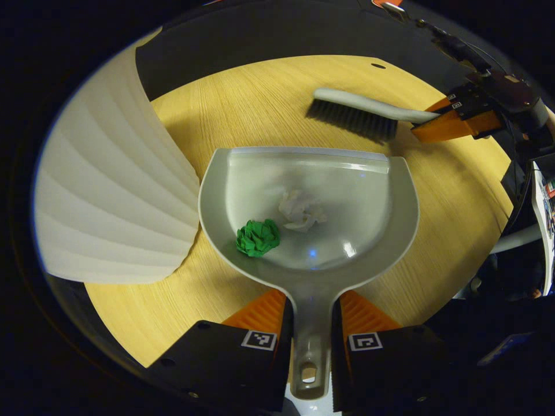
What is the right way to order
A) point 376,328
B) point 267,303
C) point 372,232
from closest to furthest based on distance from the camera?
point 376,328
point 267,303
point 372,232

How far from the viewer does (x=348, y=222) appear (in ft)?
0.520

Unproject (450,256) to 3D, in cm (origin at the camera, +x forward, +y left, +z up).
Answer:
(15.4, -22.1, -7.3)

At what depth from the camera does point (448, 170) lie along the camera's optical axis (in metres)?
0.195

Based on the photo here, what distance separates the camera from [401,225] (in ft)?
0.430

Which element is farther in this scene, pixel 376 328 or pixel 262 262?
pixel 262 262

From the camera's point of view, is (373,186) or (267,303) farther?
(373,186)

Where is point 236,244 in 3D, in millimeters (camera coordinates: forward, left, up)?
(158, 37, -36)

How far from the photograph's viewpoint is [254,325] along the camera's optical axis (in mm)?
84

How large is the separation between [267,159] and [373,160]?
0.104m

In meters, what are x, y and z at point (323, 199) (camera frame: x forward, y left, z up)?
(0.168, -0.042, 0.010)

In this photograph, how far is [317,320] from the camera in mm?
98

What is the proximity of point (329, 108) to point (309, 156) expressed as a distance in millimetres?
132

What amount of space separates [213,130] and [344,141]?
20.1cm

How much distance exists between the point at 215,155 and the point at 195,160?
9.3cm

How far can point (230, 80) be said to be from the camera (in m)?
0.333

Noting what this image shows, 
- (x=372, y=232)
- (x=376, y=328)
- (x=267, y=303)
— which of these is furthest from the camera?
(x=372, y=232)

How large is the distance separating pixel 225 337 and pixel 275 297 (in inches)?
2.24

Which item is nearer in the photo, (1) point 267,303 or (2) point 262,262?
(1) point 267,303

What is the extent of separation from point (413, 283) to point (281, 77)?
1.587ft

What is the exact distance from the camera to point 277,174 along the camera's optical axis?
0.177 meters

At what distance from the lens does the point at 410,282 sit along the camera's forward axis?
15.4 centimetres

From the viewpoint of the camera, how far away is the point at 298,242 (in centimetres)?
16.0
